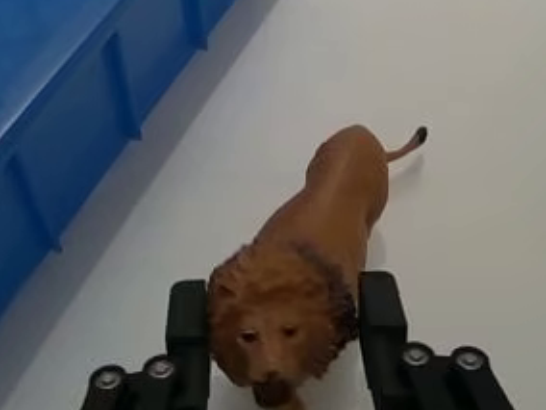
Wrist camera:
(1) Quick one: depth of the point at x=312, y=293?
(1) 16.6 centimeters (2) 7.9 centimeters (3) 34.8 centimeters (4) 73.1 centimeters
Solution: 1
(2) Quick one: depth of the point at x=479, y=114?
(1) 5.4 centimeters (2) 15.7 centimeters (3) 9.2 centimeters (4) 26.9 centimeters
Solution: 4
(3) Quick one: depth of the point at x=66, y=170?
(1) 22.0 centimeters (2) 86.2 centimeters (3) 43.6 centimeters (4) 170.4 centimeters
Solution: 1
